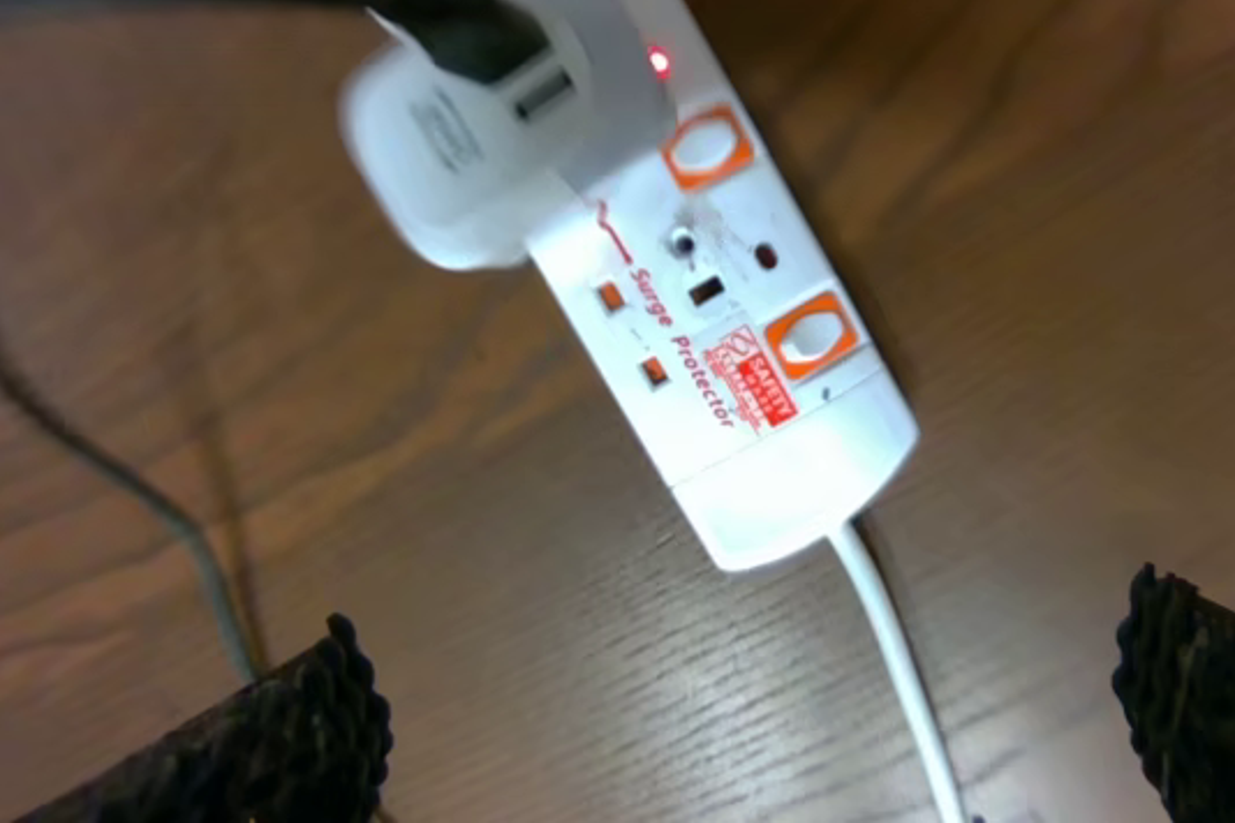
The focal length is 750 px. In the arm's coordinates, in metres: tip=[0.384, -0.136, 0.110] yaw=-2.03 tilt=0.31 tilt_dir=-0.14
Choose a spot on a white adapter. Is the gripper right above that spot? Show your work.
White adapter: at (466, 119)
Where the gripper would land: (764, 484)
Error right in the picture ≈ -0.061 m
Error up in the picture ≈ 0.085 m
Picture right, in the arm's axes = (cos(yaw), sin(yaw)) = (cos(-2.03), sin(-2.03)) = (-0.443, -0.896)
Picture up, in the arm's axes = (-sin(yaw), cos(yaw)) = (0.896, -0.443)
Move = error right × picture right + error up × picture up = -0.061 × (-0.443, -0.896) + 0.085 × (0.896, -0.443) = (0.103, 0.017) m
New position = tip + move = (0.384, -0.136) + (0.103, 0.017) = (0.487, -0.119) m
Distance to move = √(0.103² + 0.017²) = 0.104 m
Lined up (within 0.02 m)? 0.104 ≥ 0.02, so no
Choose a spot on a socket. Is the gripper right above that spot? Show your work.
Socket: at (731, 359)
Where the gripper would land: (764, 484)
Error right in the picture ≈ -0.008 m
Error up in the picture ≈ 0.033 m
Picture right, in the arm's axes = (cos(yaw), sin(yaw)) = (cos(-2.03), sin(-2.03)) = (-0.443, -0.896)
Picture up, in the arm's axes = (-sin(yaw), cos(yaw)) = (0.896, -0.443)
Move = error right × picture right + error up × picture up = -0.008 × (-0.443, -0.896) + 0.033 × (0.896, -0.443) = (0.033, -0.007) m
New position = tip + move = (0.384, -0.136) + (0.033, -0.007) = (0.417, -0.143) m
Distance to move = √(0.033² + (-0.007)²) = 0.034 m
Lined up (within 0.02 m)? 0.034 ≥ 0.02, so no
